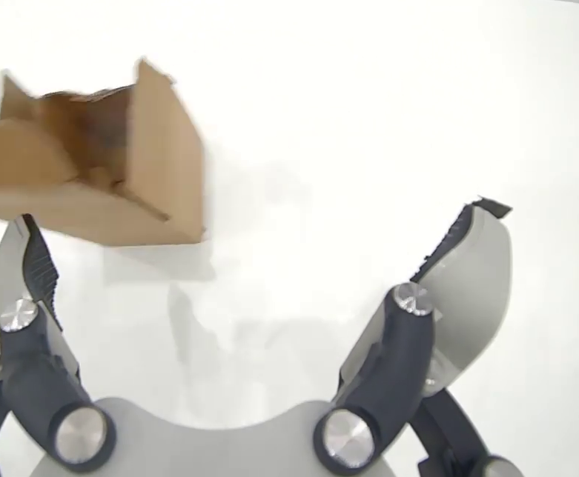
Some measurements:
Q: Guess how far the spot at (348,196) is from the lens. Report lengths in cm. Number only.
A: 25.7
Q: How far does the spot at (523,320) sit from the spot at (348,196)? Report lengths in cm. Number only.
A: 13.1
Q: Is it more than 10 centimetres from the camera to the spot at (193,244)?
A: yes
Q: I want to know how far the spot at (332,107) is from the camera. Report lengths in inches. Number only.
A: 10.6
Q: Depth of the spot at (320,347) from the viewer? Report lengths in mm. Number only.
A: 238
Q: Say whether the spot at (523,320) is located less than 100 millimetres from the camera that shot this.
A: no
